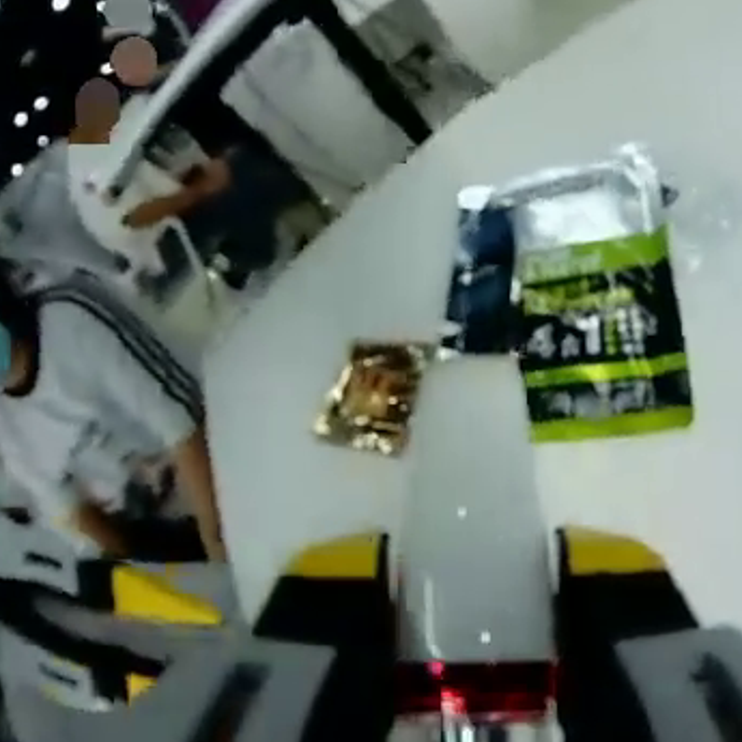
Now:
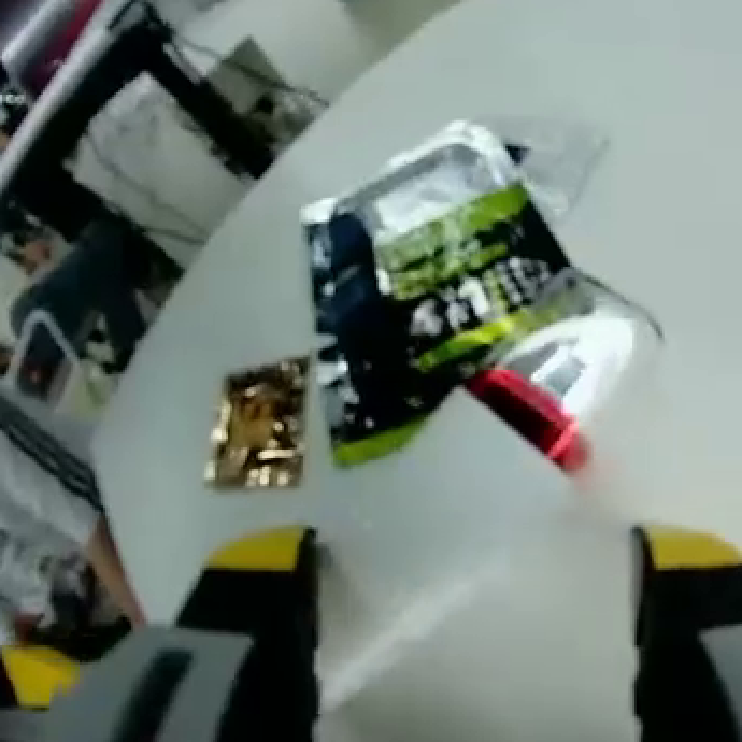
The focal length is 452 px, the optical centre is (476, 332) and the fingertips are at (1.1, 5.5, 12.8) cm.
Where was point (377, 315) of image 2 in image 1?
[502, 321]
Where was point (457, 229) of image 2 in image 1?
[596, 261]
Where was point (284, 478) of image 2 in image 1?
[389, 448]
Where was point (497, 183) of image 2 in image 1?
[645, 226]
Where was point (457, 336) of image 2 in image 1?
[563, 366]
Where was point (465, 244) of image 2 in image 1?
[600, 279]
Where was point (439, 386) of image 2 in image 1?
[542, 405]
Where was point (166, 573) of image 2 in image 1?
[257, 512]
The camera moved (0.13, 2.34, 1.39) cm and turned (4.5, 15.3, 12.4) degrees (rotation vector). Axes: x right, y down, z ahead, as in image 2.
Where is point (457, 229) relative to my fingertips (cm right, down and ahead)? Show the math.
Match in image 1: (596, 261)
Lens distortion: small
Without the rotation = (596, 261) rotated by (-4.5, -15.3, -12.4) degrees = (459, 288)
Parallax in y = 288 − 229 = 59 px
Pixels from centre = 288 − 332 = -44 px
Depth = (focal length × move down − pixels from centre × move ahead) / parallax = (452 × 2.34 − (-44) × 1.39) / 59 = (1057.68 − (-61.16)) / 59 = 1118.84 / 59 = 19.0 cm
Right of the camera = (x − centre x) × depth / focal length = (457 − 476) × 19.0 / 452 = -0.8 cm
Down from the camera = (y − centre y) × depth / focal length = (229 − 332) × 19.0 / 452 = -4.3 cm
From the fingertips = (right, down, depth) − fingertips = (-0.8, -4.3, 19.0) − (1.1, 5.5, 12.8) = (-1.9, -9.8, 6.2) cm
Between the fingers? no
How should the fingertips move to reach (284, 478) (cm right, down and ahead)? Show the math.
Match in image 1: (389, 448)
Lens distortion: too large to triangulate
Depth ≈ 17.7 cm
Right of the camera ≈ -8.3 cm
Down from the camera ≈ 6.4 cm
From the fingertips = (right, down, depth) − fingertips = (-8.3, 6.4, 17.7) − (1.1, 5.5, 12.8) = (-9.4, 0.9, 4.9) cm
Between the fingers? no
